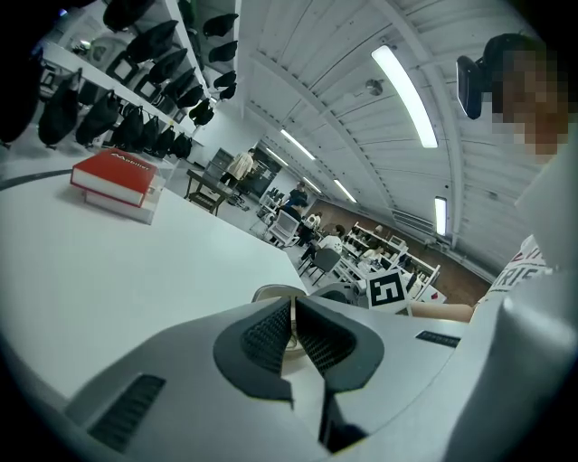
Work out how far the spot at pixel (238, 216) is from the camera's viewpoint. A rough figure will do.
3.2 metres.

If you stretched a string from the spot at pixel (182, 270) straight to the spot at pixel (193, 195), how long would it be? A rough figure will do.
1.9 metres.

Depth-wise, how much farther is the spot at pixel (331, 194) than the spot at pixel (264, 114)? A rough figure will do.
1.9 metres.

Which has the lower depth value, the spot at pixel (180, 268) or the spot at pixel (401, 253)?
The spot at pixel (180, 268).

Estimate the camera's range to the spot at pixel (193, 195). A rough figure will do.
1.6 metres.

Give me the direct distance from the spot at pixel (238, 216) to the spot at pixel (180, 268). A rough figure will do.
3.2 metres.

